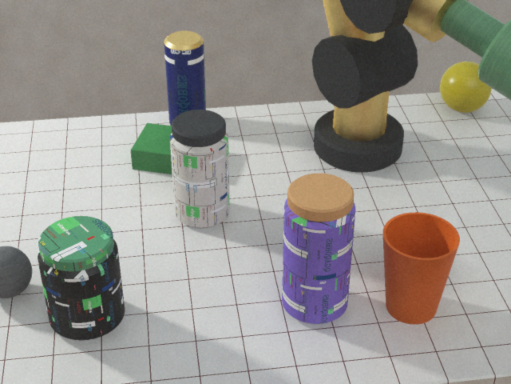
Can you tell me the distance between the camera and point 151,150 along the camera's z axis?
115.1cm

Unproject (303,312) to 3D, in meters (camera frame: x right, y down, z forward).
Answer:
(0.050, 0.125, 0.925)

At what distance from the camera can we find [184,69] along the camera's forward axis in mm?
1185

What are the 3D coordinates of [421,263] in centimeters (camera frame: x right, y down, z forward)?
(16.4, 7.1, 87.6)

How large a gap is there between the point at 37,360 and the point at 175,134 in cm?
29.0

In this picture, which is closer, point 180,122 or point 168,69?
point 180,122

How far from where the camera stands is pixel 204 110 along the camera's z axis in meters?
1.038

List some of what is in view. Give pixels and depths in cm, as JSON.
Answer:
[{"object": "ball", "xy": [464, 87], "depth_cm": 124.5}, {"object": "can", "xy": [184, 73], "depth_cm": 118.9}]

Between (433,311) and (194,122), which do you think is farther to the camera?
(194,122)

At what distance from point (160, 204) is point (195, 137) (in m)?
0.150

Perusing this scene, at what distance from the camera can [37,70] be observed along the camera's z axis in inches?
62.30

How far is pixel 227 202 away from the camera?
3.511 feet

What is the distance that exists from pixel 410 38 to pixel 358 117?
0.389ft

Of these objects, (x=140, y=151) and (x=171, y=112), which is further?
(x=171, y=112)

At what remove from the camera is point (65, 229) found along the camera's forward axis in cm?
89.3

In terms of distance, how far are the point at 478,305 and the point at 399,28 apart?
371mm

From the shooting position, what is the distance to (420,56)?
1.675 meters

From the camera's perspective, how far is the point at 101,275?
0.874 m
